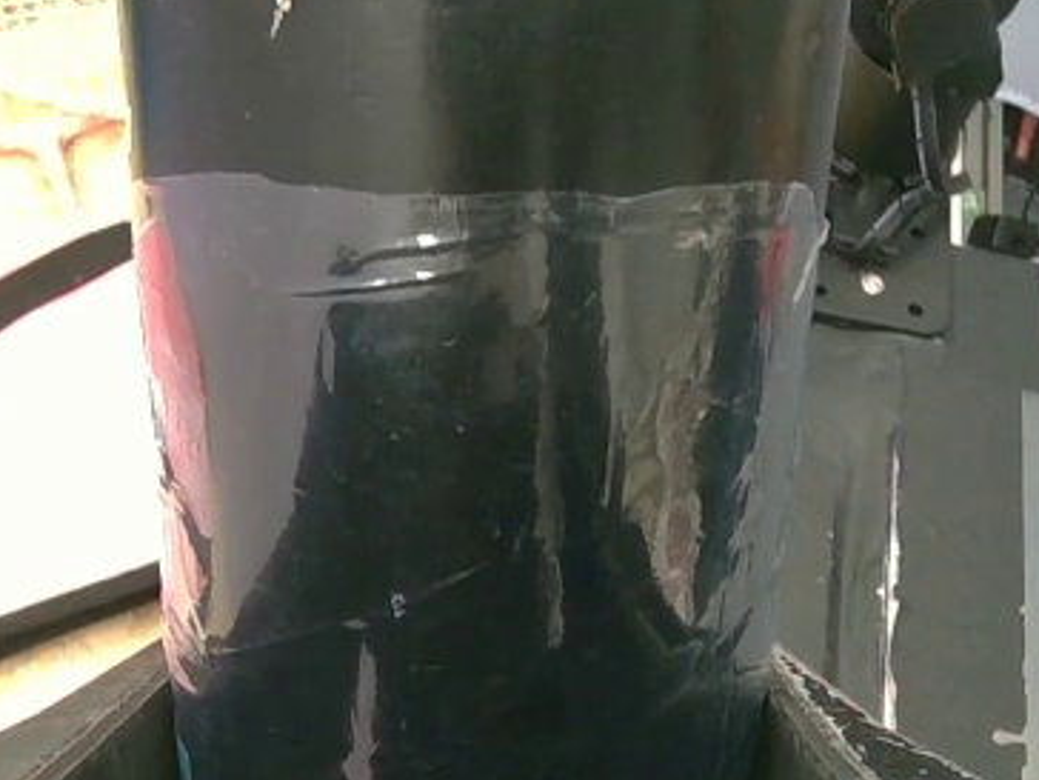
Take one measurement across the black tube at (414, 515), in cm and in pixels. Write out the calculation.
Actual span ≈ 5.6 cm
Opposite edges: (169, 515), (783, 515)
Apparent span = 783 - 169 = 614 px
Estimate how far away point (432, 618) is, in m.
0.088
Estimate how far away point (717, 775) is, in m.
0.107
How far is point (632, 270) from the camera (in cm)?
8.1
